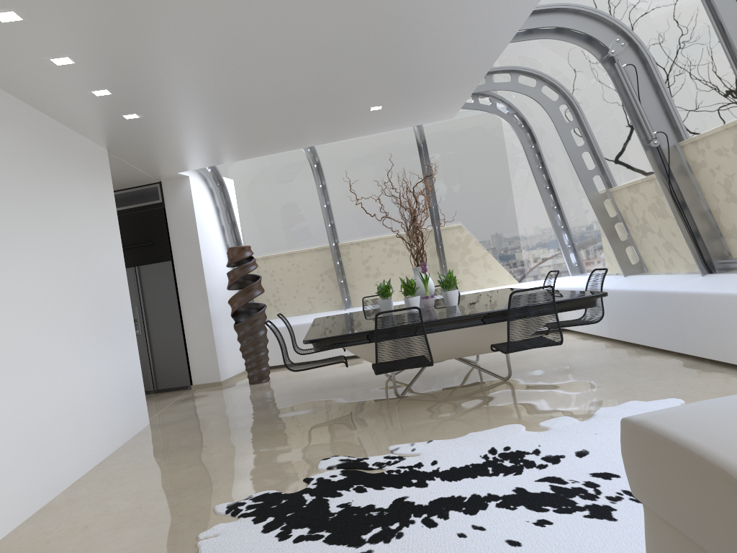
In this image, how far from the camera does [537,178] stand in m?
8.74

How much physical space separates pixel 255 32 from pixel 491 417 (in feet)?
10.5

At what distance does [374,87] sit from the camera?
5.93 m

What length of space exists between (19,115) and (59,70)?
2.14 feet

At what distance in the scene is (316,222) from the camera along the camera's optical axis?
960 centimetres

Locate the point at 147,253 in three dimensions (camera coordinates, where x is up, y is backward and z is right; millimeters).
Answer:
(316, -8893, -3073)

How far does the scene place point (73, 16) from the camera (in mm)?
3632

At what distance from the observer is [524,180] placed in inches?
354

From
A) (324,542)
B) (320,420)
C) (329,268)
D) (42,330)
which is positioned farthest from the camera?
(329,268)

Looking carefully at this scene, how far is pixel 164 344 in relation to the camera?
8869mm

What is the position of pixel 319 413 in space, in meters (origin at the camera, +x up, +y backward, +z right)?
(-1.26, -5.87, -0.45)

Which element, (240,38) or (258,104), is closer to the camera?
(240,38)

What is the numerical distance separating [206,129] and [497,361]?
402 cm

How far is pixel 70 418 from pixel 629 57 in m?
5.51

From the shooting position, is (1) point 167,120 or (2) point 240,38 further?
(1) point 167,120

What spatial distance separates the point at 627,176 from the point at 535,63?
61.8 inches

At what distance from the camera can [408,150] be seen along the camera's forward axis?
9.04 metres

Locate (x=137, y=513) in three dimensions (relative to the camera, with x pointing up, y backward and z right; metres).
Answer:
(-1.41, -3.79, -1.37)

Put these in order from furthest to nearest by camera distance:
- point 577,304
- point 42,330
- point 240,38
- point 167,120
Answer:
point 167,120 > point 577,304 > point 42,330 > point 240,38

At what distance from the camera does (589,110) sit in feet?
22.9

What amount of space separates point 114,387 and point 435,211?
514cm

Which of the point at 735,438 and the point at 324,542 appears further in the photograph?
the point at 324,542

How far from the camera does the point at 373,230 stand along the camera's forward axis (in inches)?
374
